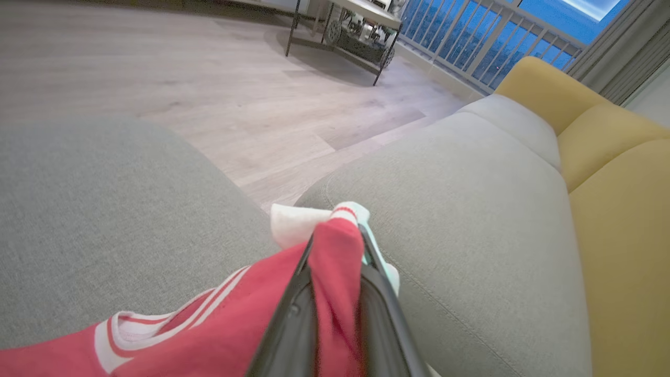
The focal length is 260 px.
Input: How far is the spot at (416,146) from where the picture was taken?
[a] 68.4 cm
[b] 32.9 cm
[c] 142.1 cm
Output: a
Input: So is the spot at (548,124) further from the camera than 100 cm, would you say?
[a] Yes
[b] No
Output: a
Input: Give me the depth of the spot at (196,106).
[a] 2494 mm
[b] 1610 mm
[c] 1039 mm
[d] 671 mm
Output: c
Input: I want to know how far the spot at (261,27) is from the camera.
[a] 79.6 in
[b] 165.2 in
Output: a
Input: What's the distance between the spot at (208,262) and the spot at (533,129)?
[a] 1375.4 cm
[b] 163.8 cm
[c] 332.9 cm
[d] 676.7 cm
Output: b
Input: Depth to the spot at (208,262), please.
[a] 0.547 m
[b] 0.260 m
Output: b
